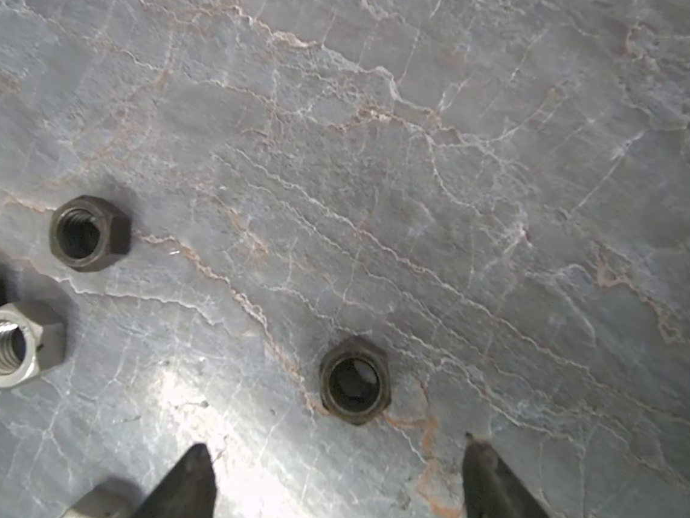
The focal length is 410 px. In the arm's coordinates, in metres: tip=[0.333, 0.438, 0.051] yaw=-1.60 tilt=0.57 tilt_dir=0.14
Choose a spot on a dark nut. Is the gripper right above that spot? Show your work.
Dark nut: pixel (355, 371)
Where the gripper would land: (343, 421)
Offset right in the picture ≈ 0.004 m
Offset up in the picture ≈ 0.015 m
Picture right, in the arm's axes = (cos(yaw), sin(yaw)) = (cos(-1.60), sin(-1.60)) = (-0.029, -1.000)
Picture up, in the arm's axes = (-sin(yaw), cos(yaw)) = (1.000, -0.029)
Move = offset right · picture right + offset up · picture up = 0.004 · (-0.029, -1.000) + 0.015 · (1.000, -0.029) = (0.015, -0.004) m
Goal = tip + move = (0.333, 0.438) + (0.015, -0.004) = (0.348, 0.434) m
Length of the move = √(0.015² + (-0.004)²) = 0.016 m
Lined up (within 0.02 m)? 0.016 < 0.02, so yes
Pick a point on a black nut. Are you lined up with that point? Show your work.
Black nut: pixel (89, 235)
Where the gripper would land: (343, 421)
Offset right in the picture ≈ -0.085 m
Offset up in the picture ≈ 0.055 m
Picture right, in the arm's axes = (cos(yaw), sin(yaw)) = (cos(-1.60), sin(-1.60)) = (-0.029, -1.000)
Picture up, in the arm's axes = (-sin(yaw), cos(yaw)) = (1.000, -0.029)
Move = offset right · picture right + offset up · picture up = -0.085 · (-0.029, -1.000) + 0.055 · (1.000, -0.029) = (0.057, 0.083) m
Goal = tip + move = (0.333, 0.438) + (0.057, 0.083) = (0.390, 0.521) m
Length of the move = √(0.057² + 0.083²) = 0.101 m
Lined up (within 0.02 m)? 0.101 ≥ 0.02, so no
